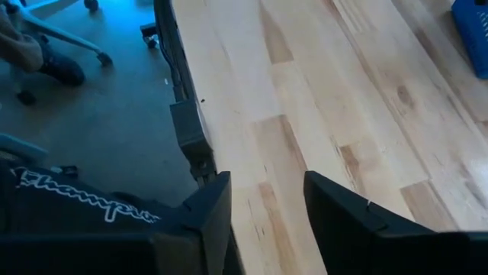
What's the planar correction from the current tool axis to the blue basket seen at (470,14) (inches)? Right 11.2in, up 3.7in
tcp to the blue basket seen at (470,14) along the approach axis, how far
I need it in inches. 10.7in
